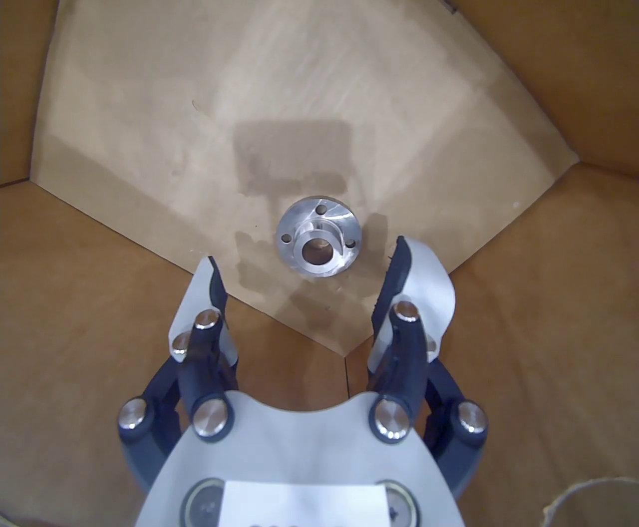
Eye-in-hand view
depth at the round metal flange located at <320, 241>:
15.5cm
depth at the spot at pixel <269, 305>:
19.6cm
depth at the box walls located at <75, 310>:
12.3cm
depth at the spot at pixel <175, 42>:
11.4cm
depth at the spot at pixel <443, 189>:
14.3cm
